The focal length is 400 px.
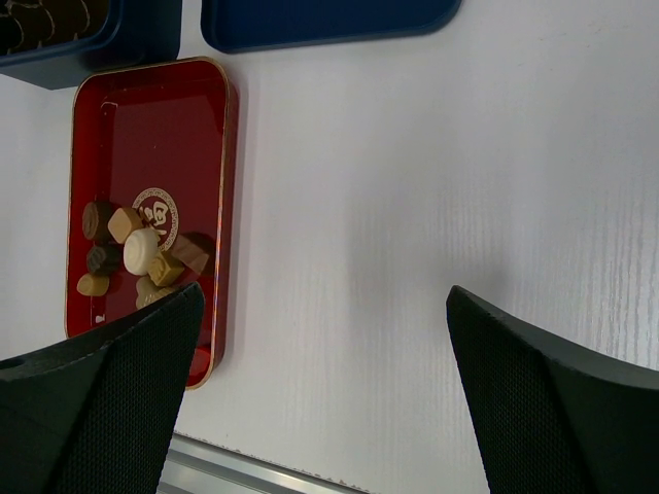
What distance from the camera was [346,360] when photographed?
259 mm

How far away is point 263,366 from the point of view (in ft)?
0.939

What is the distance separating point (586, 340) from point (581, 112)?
116 millimetres

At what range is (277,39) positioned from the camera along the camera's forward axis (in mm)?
274

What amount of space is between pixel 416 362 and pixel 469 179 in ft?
0.365

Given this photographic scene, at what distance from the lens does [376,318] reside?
0.821 ft

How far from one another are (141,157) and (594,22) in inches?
12.61

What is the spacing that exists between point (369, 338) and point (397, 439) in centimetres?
6.4

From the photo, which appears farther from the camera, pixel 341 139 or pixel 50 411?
pixel 341 139

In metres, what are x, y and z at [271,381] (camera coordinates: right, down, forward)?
(-0.042, 0.095, 0.283)

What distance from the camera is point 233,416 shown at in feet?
0.977

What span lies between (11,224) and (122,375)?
1.421 feet

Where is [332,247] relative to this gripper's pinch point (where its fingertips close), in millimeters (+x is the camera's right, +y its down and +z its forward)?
(3, -17, 113)

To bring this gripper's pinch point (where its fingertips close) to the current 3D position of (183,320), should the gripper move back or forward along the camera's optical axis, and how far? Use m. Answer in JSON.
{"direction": "back", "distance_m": 0.019}

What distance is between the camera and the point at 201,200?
305 mm

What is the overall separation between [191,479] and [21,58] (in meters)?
0.358

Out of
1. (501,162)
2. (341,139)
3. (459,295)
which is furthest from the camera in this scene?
(341,139)

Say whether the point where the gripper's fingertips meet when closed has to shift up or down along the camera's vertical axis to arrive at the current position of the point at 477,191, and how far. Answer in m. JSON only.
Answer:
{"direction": "up", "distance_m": 0.048}

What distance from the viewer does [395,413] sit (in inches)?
9.67

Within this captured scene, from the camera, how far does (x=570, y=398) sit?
0.242ft

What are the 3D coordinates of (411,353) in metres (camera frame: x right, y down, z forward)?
(0.048, 0.064, 0.241)

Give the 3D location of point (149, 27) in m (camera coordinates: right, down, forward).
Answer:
(-0.131, -0.159, 0.288)

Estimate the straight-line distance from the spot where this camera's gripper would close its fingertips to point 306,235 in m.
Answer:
0.124

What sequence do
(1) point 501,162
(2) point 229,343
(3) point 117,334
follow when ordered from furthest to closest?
(2) point 229,343 → (1) point 501,162 → (3) point 117,334

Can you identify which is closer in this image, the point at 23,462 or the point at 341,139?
the point at 23,462

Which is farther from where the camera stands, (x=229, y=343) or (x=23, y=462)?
(x=229, y=343)

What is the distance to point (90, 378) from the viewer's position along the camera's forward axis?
80mm
